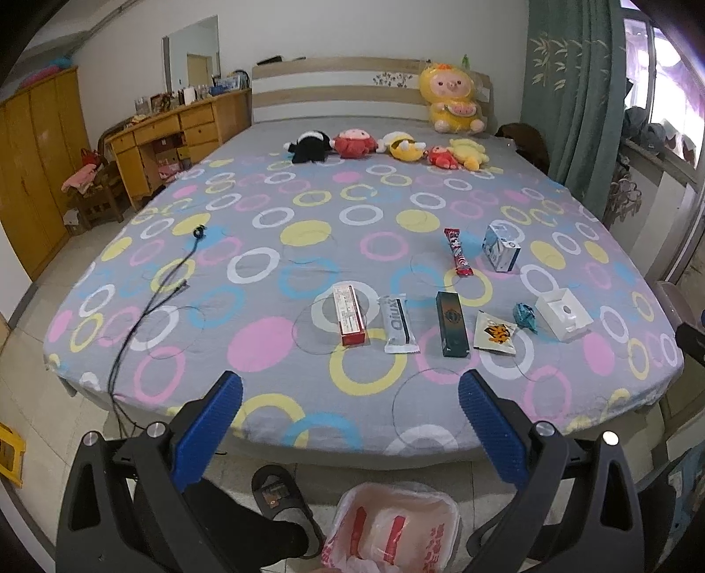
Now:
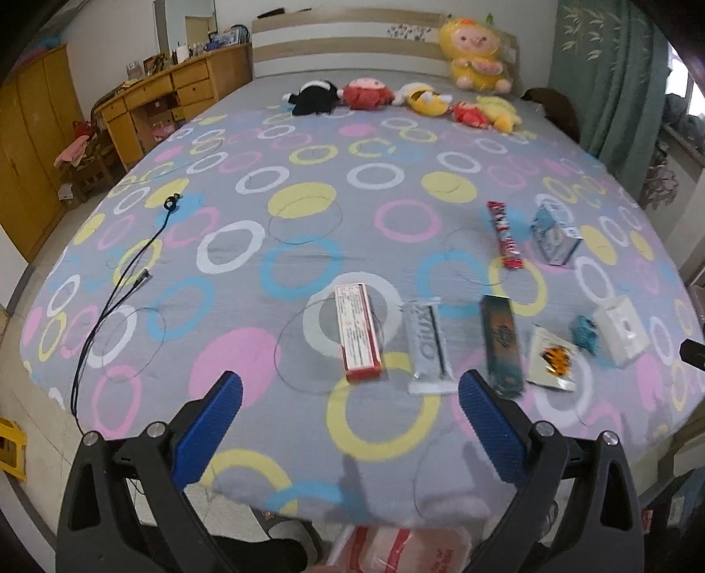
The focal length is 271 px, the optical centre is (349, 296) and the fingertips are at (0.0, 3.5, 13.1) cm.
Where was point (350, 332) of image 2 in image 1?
[344, 313]
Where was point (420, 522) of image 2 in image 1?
[402, 447]
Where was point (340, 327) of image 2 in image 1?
[337, 310]
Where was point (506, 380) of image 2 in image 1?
[453, 342]
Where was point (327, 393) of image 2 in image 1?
[329, 353]
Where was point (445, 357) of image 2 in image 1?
[409, 329]
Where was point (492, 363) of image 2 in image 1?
[443, 333]
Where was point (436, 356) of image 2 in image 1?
[403, 328]
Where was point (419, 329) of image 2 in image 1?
[391, 312]
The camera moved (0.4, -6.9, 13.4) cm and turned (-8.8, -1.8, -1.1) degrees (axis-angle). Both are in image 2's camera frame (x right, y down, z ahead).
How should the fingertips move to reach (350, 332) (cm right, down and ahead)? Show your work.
Same point in image 1: (344, 313)
Lens distortion: small
With the camera's turn undone = (344, 313) rotated by (8.8, 1.8, 1.1) degrees = (353, 271)
Shift in y = 271 - 332 = -61 px
Pixels from centre = 271 - 296 = -25 px
Depth = (focal length * move down - pixels from centre * move ahead) / shift = (271 * (-6.9) - (-25) * 13.4) / (-61) = (-1869.9 - (-335)) / (-61) = -1534.9 / (-61) = 25.2 cm
Right of the camera = (x - centre x) * depth / focal length = (350 - 349) * 25.2 / 271 = 0.1 cm
Down from the camera = (y - centre y) * depth / focal length = (332 - 296) * 25.2 / 271 = 3.3 cm
Offset = (right, down, depth) - fingertips = (0.1, 3.3, 25.2) - (0.0, 3.5, 13.1) = (0.1, -0.2, 12.1) cm
Is that point where the fingertips would close? no
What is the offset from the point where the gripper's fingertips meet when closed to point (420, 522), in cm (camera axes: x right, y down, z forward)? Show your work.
Same point in image 1: (402, 447)
Lens distortion: too large to triangulate
Estimated depth: about 17.5 cm
Right of the camera: about 6.4 cm
Down from the camera: about 20.5 cm
Offset = (right, down, depth) - fingertips = (6.4, 20.5, 17.5) - (0.0, 3.5, 13.1) = (6.4, 17.0, 4.4) cm
Is that point where the fingertips would close? no
